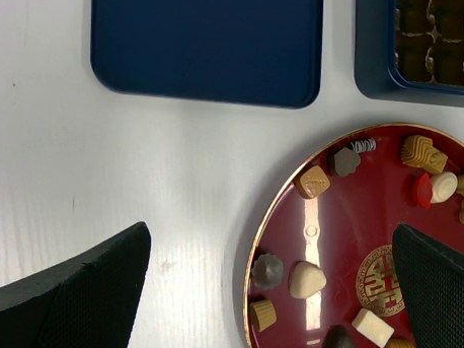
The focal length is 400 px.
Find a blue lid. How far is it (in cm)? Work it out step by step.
Position in the image: (199, 19)
Edge pixels: (92, 24), (321, 24)
Apparent span = 321 - 92 = 229 px
True span ~ 19.2 cm
Distance = focal length * true span / apparent span = 400 * 19.2 / 229 = 33.5 cm
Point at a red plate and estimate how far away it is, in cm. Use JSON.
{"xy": [340, 230], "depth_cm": 37.0}
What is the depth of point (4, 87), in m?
0.284
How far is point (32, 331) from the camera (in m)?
0.078
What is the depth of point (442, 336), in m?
0.108
